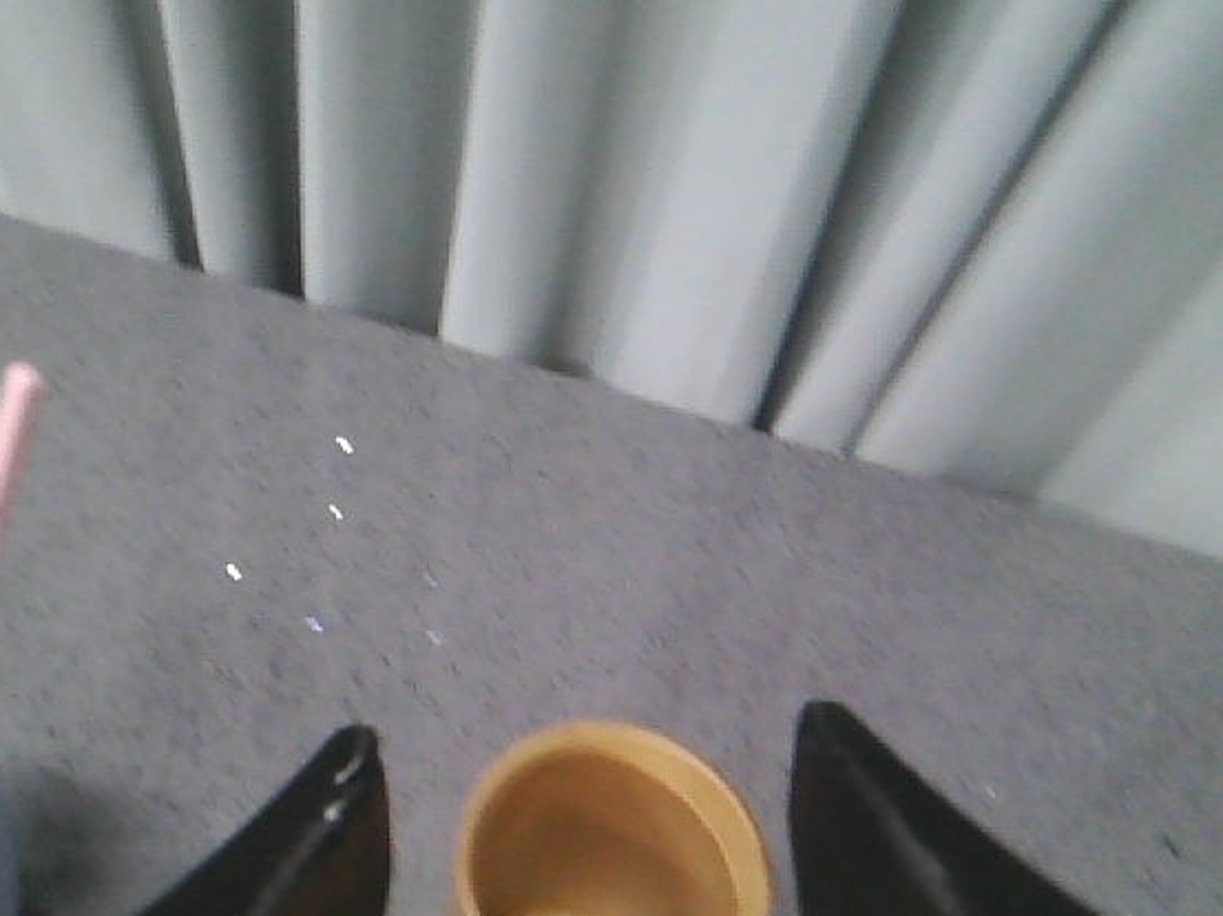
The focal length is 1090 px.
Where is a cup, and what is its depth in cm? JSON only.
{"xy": [611, 910], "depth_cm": 36.7}
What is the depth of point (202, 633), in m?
0.458
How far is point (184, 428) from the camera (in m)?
0.540
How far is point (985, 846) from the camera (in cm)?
8.4
